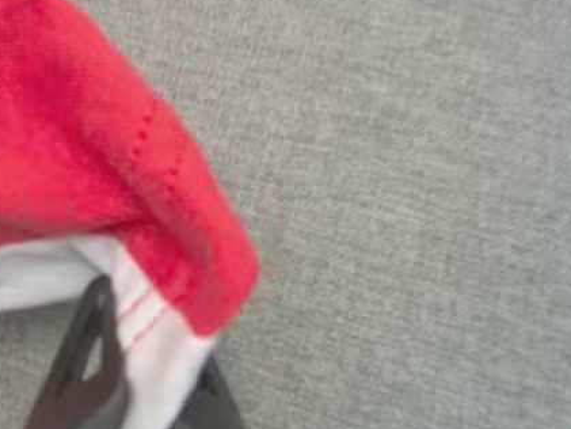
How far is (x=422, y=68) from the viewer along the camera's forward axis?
145mm

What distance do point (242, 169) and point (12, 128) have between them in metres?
0.052

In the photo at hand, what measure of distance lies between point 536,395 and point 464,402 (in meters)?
0.012

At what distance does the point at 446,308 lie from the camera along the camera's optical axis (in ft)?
0.425

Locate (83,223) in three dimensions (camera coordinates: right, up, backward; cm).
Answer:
(-2.8, -0.1, -9.2)

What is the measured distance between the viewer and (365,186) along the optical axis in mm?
135

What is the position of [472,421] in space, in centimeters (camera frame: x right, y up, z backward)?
(3.1, -3.5, -12.4)

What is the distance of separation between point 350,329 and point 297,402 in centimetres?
1.6

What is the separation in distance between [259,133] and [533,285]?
56 millimetres

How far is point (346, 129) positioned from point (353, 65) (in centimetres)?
1.4

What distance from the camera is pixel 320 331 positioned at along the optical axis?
0.125 m

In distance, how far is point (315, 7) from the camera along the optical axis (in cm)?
14.6

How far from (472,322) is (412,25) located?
0.061 meters

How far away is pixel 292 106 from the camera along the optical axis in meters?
0.138

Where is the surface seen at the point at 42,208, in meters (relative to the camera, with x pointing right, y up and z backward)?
(-0.034, 0.001, -0.090)

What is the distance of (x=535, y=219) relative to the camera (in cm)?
13.7

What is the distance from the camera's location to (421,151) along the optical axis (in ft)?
0.455

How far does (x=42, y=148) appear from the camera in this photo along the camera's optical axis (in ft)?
0.295
